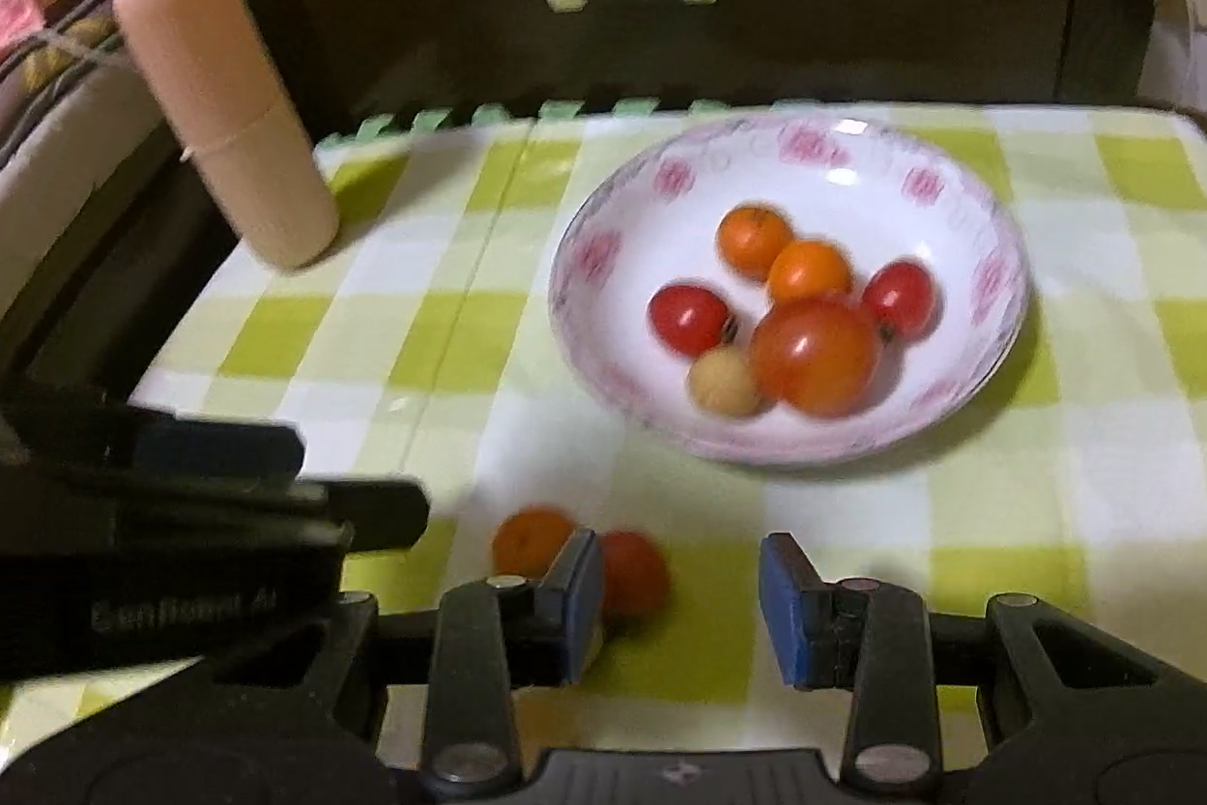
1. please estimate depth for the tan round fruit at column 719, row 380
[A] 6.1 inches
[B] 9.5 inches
[B] 9.5 inches
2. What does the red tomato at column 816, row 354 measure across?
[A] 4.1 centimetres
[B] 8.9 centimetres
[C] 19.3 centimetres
[A] 4.1 centimetres
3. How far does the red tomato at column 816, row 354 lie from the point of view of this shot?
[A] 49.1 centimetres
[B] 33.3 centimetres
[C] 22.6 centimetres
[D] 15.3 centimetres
[C] 22.6 centimetres
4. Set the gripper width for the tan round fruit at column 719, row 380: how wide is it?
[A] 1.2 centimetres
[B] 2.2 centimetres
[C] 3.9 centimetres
[B] 2.2 centimetres
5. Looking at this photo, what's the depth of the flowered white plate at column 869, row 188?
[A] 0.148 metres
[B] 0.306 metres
[B] 0.306 metres
